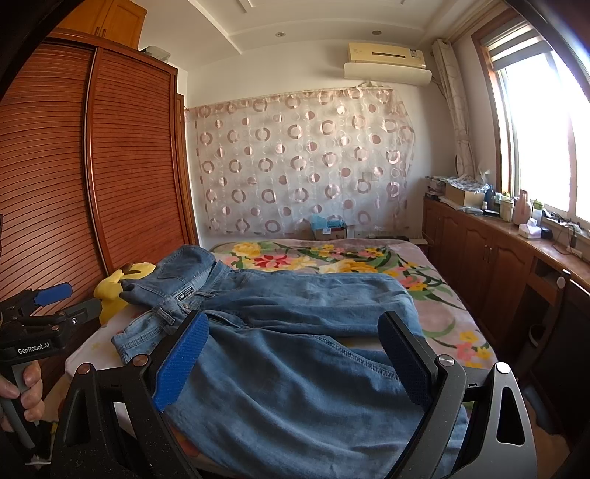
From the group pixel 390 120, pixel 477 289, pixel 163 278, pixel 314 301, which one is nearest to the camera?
pixel 314 301

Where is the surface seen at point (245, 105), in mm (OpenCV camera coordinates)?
(-481, -1512, 1968)

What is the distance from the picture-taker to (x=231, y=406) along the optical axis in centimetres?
21.0

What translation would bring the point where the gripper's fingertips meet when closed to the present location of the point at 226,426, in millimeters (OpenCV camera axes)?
(-70, 143, 54)

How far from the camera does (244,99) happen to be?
1946mm

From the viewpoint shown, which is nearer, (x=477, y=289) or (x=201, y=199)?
(x=477, y=289)

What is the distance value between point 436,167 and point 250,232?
2.040 meters

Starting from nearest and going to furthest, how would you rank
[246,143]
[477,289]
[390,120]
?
[477,289], [390,120], [246,143]

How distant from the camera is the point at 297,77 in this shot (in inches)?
71.06

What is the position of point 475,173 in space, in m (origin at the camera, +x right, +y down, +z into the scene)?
(1.563, -0.690, 1.426)

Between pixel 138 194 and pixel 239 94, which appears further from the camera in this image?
pixel 239 94

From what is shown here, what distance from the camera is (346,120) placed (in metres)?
1.874

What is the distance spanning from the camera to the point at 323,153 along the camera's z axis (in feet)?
6.643

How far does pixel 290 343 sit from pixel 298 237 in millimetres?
2029

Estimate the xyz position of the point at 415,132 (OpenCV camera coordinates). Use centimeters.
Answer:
(118.4, -117.2, 177.3)

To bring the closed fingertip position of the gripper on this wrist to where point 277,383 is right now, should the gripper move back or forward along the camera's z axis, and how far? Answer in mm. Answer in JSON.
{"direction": "forward", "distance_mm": 108}

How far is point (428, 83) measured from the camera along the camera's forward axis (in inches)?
58.26

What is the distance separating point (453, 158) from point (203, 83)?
280.9 cm

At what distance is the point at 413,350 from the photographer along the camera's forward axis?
77mm

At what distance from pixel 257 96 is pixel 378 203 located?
1.619 metres

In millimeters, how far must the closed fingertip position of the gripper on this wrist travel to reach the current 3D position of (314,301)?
249

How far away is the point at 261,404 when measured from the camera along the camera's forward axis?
21.7 centimetres

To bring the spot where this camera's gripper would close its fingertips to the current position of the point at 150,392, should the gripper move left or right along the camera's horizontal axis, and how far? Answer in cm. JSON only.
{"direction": "left", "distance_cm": 4.9}

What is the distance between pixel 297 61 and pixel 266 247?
193.7 centimetres

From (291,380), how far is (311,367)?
2.9cm

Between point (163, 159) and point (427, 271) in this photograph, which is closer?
point (427, 271)

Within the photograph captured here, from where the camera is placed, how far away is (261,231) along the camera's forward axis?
237.4cm
